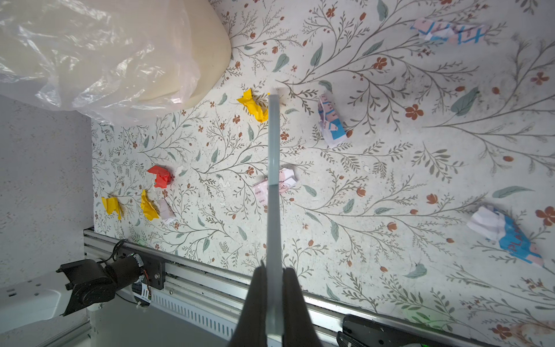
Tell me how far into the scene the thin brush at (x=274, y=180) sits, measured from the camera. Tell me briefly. Looking through the camera, the thin brush at (x=274, y=180) is about 110 millimeters away.
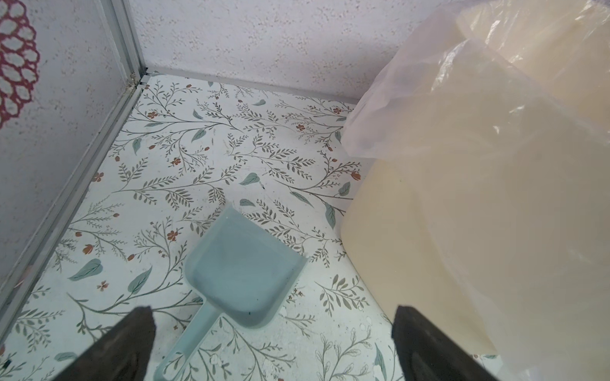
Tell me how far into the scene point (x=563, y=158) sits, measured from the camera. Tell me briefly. Looking through the camera, point (x=563, y=158) is about 131 millimeters away.
